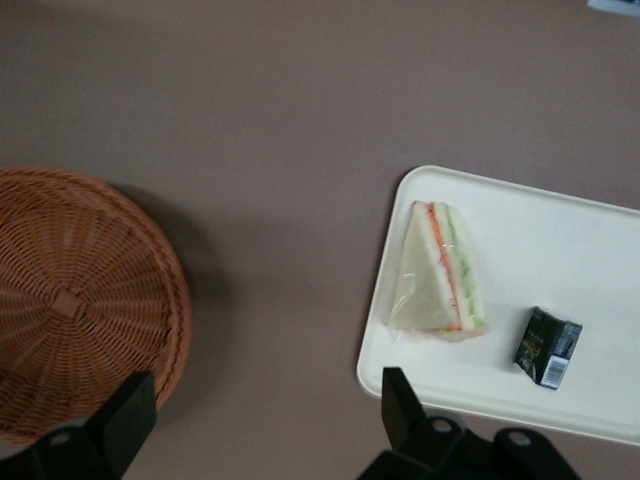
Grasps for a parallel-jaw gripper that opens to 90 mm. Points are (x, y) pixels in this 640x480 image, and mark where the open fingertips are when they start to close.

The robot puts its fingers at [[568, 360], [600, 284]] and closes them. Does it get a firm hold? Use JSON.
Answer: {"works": false, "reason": "misses"}

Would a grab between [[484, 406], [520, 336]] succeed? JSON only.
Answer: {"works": false, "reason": "misses"}

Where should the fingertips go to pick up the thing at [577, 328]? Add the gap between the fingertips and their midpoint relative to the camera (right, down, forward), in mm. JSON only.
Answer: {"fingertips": [[528, 383], [557, 307]], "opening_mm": 89, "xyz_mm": [238, 109, 417]}

